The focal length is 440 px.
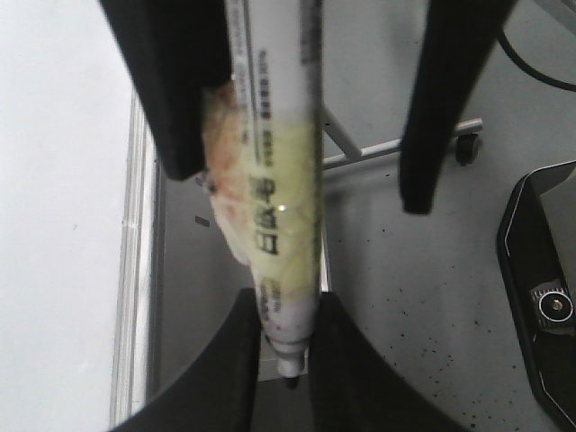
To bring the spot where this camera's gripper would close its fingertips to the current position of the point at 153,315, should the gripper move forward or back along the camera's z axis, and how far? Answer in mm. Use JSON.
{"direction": "forward", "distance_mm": 154}

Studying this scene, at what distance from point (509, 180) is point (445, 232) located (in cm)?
18.1

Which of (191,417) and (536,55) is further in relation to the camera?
(536,55)

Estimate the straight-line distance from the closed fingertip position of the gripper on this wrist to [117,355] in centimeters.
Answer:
18.0

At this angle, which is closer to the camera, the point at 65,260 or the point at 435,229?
the point at 65,260

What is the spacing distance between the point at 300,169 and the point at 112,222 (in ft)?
0.754

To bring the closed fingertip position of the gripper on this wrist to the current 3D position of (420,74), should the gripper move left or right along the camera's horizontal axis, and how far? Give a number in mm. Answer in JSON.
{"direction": "right", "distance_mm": 22}

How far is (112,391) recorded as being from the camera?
0.822ft

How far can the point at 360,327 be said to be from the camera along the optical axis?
105.9 centimetres

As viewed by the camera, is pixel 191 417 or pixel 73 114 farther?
pixel 73 114

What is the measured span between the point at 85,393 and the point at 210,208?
22.5 centimetres

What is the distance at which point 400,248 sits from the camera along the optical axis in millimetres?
1072

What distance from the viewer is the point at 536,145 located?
100.8 cm

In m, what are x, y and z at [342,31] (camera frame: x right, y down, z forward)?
(0.160, -0.494, 1.325)

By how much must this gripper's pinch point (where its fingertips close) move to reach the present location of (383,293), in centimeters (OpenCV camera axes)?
(22.7, 19.5, 94.3)

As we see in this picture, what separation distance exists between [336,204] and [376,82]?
0.361 m

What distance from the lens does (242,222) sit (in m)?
0.100

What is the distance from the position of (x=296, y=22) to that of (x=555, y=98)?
1.140m

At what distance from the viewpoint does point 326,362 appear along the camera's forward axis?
3.50 inches

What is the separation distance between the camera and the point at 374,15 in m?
1.292

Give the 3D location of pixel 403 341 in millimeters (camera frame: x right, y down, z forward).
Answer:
(261, 325, 1014)

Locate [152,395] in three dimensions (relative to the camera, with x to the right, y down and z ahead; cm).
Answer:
(-7.8, 11.3, 25.7)

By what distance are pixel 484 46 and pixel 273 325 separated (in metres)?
0.072

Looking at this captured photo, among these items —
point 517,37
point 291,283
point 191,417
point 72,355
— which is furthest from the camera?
point 517,37

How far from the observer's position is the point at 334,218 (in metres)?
1.157

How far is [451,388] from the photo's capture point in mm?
949

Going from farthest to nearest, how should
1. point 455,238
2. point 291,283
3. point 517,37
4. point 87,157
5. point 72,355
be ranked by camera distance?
point 517,37 > point 455,238 > point 87,157 > point 72,355 > point 291,283
